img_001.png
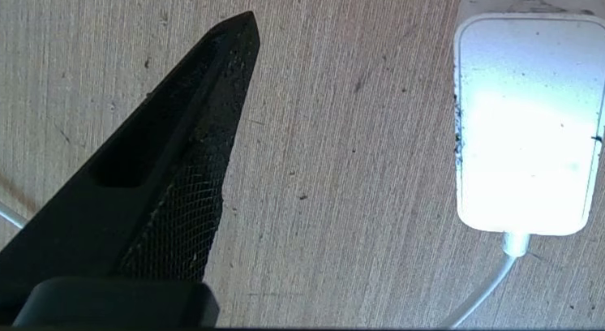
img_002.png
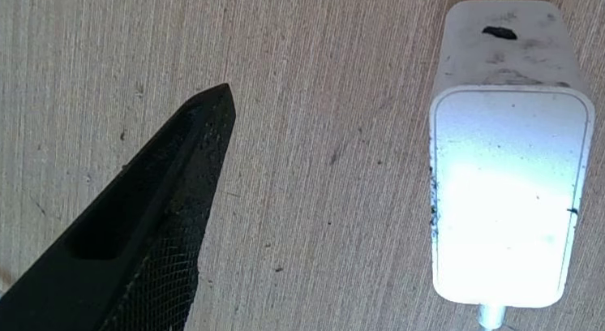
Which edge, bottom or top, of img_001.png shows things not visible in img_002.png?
bottom
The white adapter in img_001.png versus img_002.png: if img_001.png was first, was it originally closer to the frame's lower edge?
no
